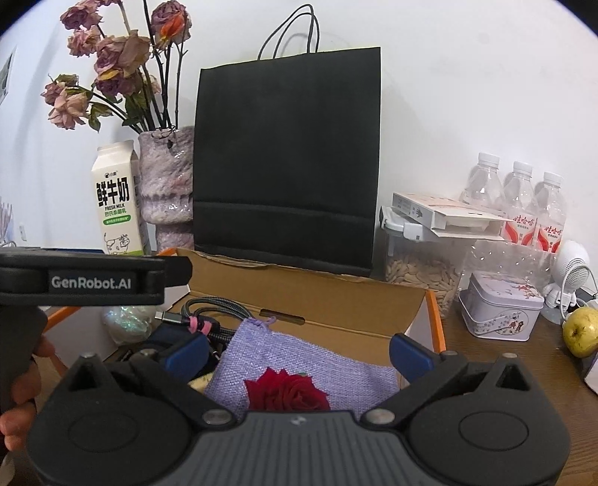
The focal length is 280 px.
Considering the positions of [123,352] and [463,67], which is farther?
[463,67]

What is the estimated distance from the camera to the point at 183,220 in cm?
38.5

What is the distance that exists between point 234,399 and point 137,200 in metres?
0.369

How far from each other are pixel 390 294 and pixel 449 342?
0.350 feet

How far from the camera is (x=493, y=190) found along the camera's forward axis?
32.6cm

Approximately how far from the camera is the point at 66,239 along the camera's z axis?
28.00 inches

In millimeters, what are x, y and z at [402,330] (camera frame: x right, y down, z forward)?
(115, 68, 291)

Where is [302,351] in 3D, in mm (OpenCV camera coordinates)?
(2, 67, 220)

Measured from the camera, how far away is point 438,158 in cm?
35.3

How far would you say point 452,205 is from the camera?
0.280m

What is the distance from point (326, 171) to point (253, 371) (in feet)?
0.745

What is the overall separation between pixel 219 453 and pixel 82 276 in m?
0.096

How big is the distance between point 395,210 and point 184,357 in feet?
1.069

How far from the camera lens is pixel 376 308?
291 millimetres

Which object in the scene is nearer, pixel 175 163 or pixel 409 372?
pixel 409 372

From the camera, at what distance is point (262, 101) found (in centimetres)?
29.5

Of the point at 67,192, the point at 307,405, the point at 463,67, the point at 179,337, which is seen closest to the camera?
the point at 307,405

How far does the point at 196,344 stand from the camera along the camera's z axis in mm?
115

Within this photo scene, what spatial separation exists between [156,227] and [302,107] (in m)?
0.297

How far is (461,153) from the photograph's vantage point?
1.110ft

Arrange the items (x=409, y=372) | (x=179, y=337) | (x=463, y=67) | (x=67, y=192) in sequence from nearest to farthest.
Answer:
(x=409, y=372) < (x=179, y=337) < (x=463, y=67) < (x=67, y=192)

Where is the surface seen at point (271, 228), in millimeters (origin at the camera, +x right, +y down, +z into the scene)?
(-37, -52, 353)

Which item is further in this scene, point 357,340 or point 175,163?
point 175,163
